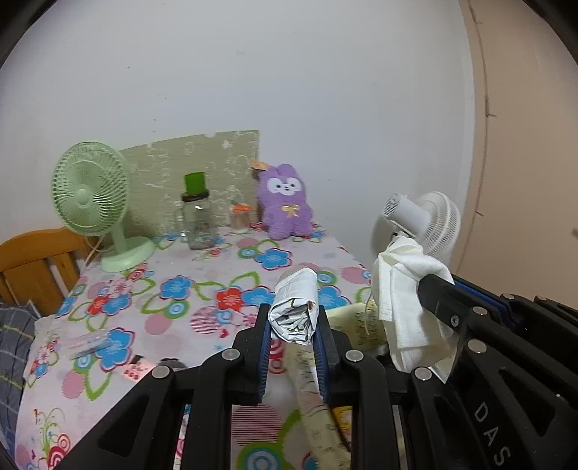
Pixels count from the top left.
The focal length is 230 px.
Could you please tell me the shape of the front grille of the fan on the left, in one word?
Round
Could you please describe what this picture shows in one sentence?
A black robotic gripper is in front of a table with a floral covering, which holds a green fan, a purple plush toy, a jar and other small items.
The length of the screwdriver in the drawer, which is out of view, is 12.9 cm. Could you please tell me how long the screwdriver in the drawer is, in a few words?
12.9 cm
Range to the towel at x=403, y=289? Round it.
The depth is 11 cm.
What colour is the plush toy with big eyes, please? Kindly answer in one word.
Purple
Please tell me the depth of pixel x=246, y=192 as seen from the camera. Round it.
That's 68 cm.
